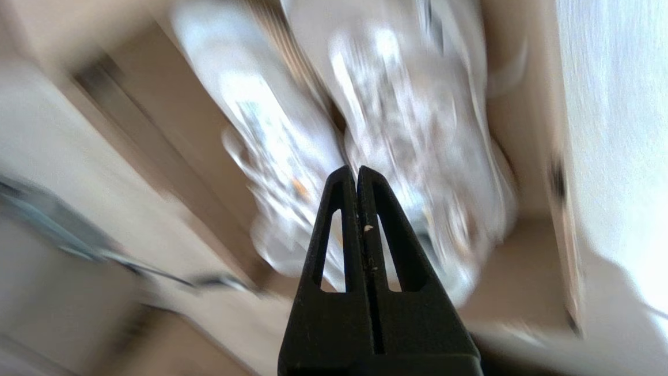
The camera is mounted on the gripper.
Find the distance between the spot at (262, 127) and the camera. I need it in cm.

About 31.2 centimeters from the camera.

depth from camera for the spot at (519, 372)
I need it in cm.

Roughly 59.0 centimeters from the viewpoint.

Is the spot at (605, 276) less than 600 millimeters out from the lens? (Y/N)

Y

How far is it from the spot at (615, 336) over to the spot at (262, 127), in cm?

Close to 47.7 centimeters.

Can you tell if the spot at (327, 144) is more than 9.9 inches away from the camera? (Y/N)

Y

